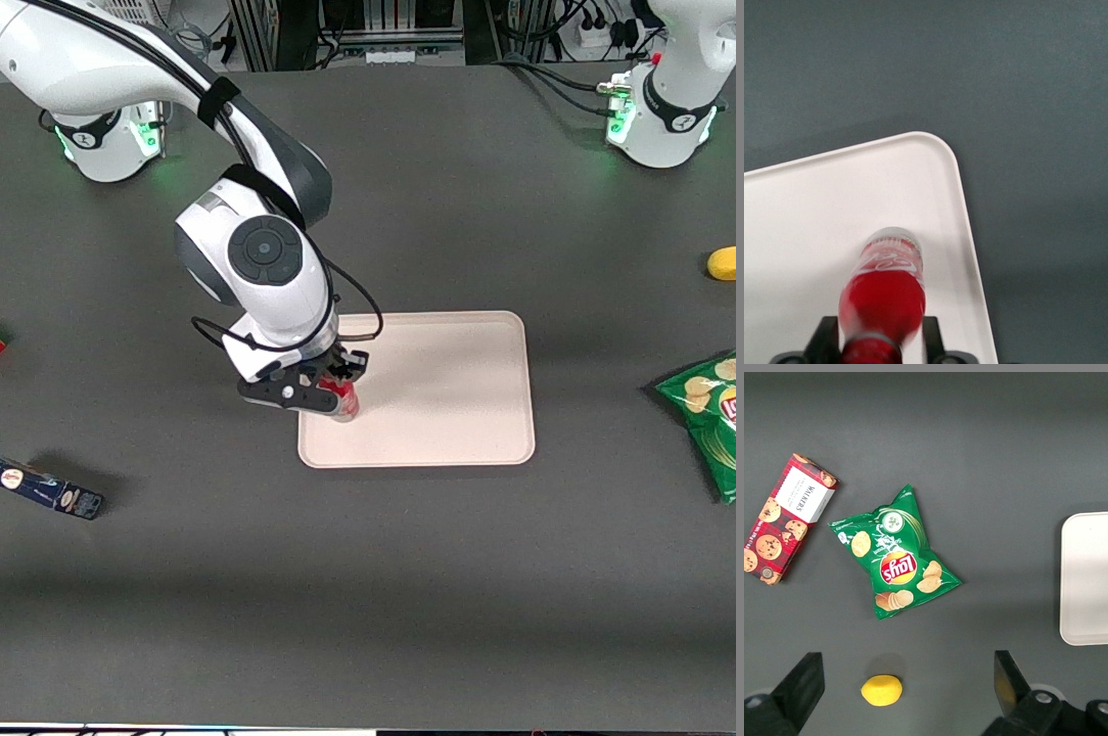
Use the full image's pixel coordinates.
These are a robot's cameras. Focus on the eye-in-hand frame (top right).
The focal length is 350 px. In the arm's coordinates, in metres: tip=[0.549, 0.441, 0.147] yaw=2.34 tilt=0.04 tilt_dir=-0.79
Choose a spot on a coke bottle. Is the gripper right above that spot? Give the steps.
Coke bottle: at (880, 310)
Going straight down, the gripper lands at: (875, 334)
Error right in the image ≈ 0.002 m
Error up in the image ≈ 0.008 m
Image right, in the arm's axes = (cos(yaw), sin(yaw)) = (cos(2.34), sin(2.34)) = (-0.696, 0.718)
Image up, in the arm's axes = (-sin(yaw), cos(yaw)) = (-0.718, -0.696)
Move = error right * image right + error up * image up = 0.002 * (-0.696, 0.718) + 0.008 * (-0.718, -0.696) = (-0.007, -0.004) m
New position = tip + move = (0.549, 0.441) + (-0.007, -0.004) = (0.542, 0.437) m
Length of the move = sqrt((-0.007)^2 + (-0.004)^2) = 0.008 m
Lined up (within 0.02 m)? 0.008 < 0.02, so yes
